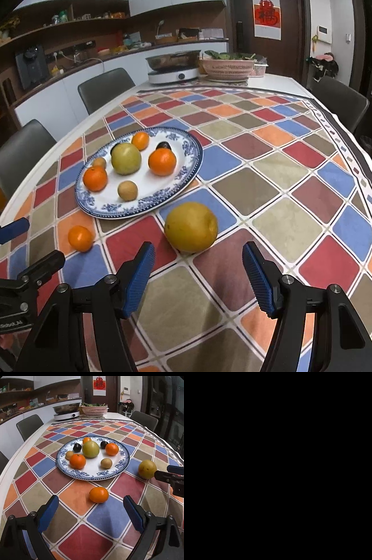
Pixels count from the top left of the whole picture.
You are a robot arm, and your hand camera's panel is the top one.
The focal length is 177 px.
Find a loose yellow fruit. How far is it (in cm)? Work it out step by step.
Pixel: (191, 227)
Edges: (172, 209), (210, 247)
Apparent span = √((210 - 172)² + (247 - 209)²) = 54 px
True span ≈ 4.7 cm
Distance = focal length · true span / apparent span = 177 · 4.7 / 54 = 15.4 cm
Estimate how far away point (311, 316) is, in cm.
11.3
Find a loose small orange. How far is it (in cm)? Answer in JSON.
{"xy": [80, 238], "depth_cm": 16.3}
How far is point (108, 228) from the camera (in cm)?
19.8
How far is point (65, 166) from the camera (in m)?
0.311
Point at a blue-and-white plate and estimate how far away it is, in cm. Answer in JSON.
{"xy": [187, 143], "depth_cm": 28.2}
